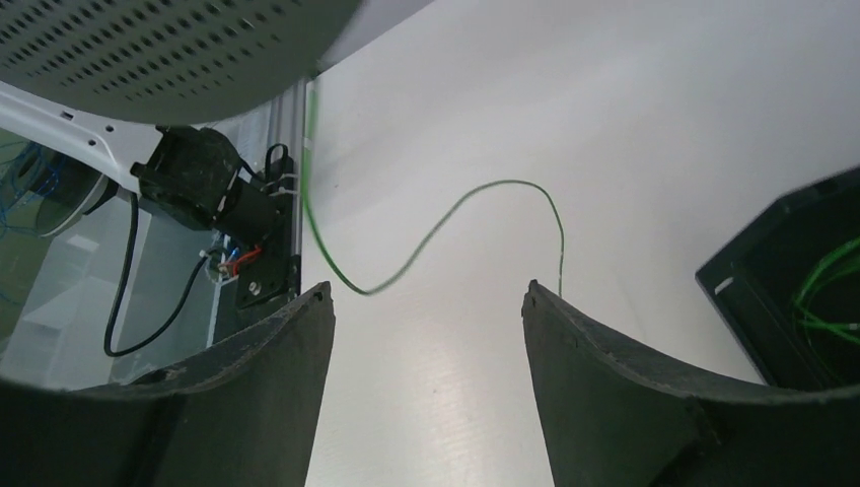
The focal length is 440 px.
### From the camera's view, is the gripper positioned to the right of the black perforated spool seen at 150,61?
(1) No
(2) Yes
2

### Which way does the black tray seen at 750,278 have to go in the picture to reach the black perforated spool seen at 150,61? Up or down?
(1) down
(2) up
2

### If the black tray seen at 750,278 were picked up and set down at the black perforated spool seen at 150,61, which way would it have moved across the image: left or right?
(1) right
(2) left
2

